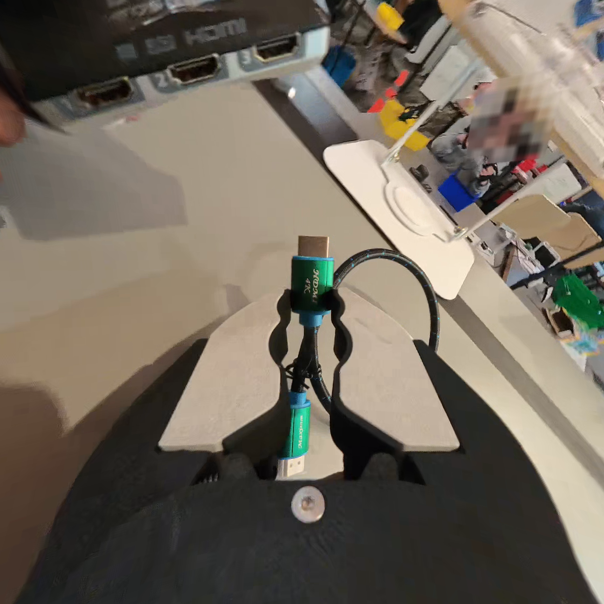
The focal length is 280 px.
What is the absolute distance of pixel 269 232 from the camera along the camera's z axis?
22.7 centimetres

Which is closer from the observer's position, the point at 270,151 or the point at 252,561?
the point at 252,561

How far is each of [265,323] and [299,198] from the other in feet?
0.64

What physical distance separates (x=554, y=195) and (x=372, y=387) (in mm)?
2762

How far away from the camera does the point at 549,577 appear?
4.2 cm

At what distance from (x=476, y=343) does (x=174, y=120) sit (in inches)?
14.03

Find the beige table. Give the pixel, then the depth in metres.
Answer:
[160, 264], 0.171 metres

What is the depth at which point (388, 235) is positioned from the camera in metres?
0.31

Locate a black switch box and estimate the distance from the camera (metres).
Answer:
(160, 16), 0.081 metres

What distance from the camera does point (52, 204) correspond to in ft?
0.52

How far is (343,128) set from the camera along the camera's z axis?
38.6cm

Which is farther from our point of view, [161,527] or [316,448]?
[316,448]

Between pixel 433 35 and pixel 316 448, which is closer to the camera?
pixel 316 448

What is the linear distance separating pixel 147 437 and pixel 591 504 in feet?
1.38

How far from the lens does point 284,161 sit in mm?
283

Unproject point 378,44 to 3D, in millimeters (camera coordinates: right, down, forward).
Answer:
(917, -3027, 3368)

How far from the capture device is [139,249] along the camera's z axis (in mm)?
170

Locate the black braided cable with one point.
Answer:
(429, 300)

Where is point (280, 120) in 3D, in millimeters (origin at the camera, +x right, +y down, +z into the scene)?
(-22, -197, 313)

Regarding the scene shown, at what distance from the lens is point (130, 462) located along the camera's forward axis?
0.200ft
